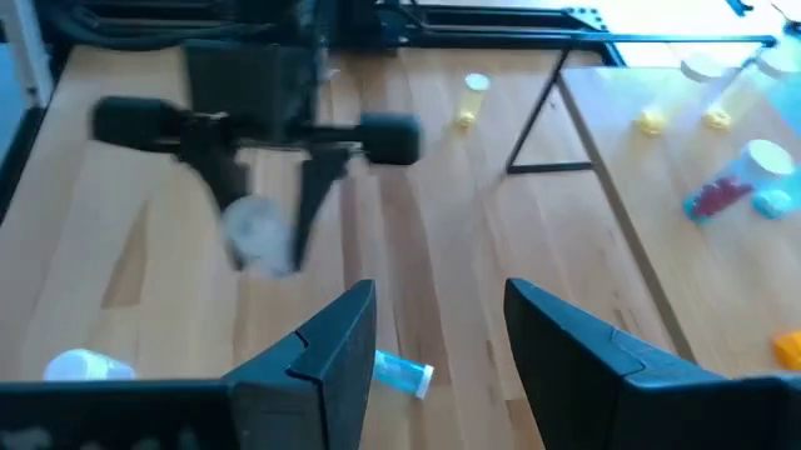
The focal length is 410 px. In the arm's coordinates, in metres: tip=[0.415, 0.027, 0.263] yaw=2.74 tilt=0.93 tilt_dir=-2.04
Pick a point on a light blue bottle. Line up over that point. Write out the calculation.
Light blue bottle: at (777, 199)
Going straight down, the gripper lands at: (390, 420)
Gap right in the image: about 0.267 m
Gap up in the image: about 0.130 m
Image right, in the arm's axes = (cos(yaw), sin(yaw)) = (cos(2.74), sin(2.74)) = (-0.920, 0.391)
Image up, in the arm's axes = (-sin(yaw), cos(yaw)) = (-0.391, -0.920)
Move = gap right * image right + gap up * image up = 0.267 * (-0.920, 0.391) + 0.130 * (-0.391, -0.920) = (-0.296, -0.015) m
New position = tip + move = (0.415, 0.027) + (-0.296, -0.015) = (0.119, 0.012) m
Distance to move = sqrt((-0.296)^2 + (-0.015)^2) = 0.296 m
Already lined up (within 0.02 m)? 0.296 >= 0.02, so no
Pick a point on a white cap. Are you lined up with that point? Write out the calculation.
White cap: at (702, 69)
Going straight down, the gripper lands at: (390, 420)
Gap right in the image: about 0.203 m
Gap up in the image: about 0.203 m
Image right, in the arm's axes = (cos(yaw), sin(yaw)) = (cos(2.74), sin(2.74)) = (-0.920, 0.391)
Image up, in the arm's axes = (-sin(yaw), cos(yaw)) = (-0.391, -0.920)
Move = gap right * image right + gap up * image up = 0.203 * (-0.920, 0.391) + 0.203 * (-0.391, -0.920) = (-0.266, -0.107) m
New position = tip + move = (0.415, 0.027) + (-0.266, -0.107) = (0.149, -0.080) m
Distance to move = sqrt((-0.266)^2 + (-0.107)^2) = 0.287 m
Lined up (within 0.02 m)? 0.287 >= 0.02, so no
